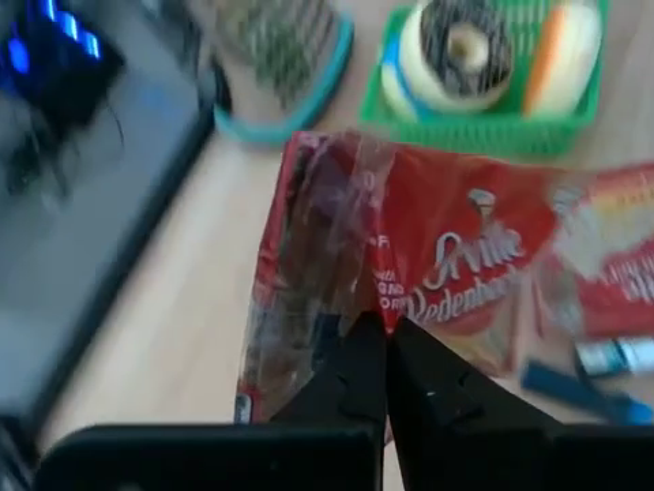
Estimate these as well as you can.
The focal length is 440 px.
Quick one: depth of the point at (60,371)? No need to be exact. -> 420 millimetres.
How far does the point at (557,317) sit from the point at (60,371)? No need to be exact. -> 429 millimetres.
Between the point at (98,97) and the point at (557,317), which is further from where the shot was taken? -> The point at (98,97).
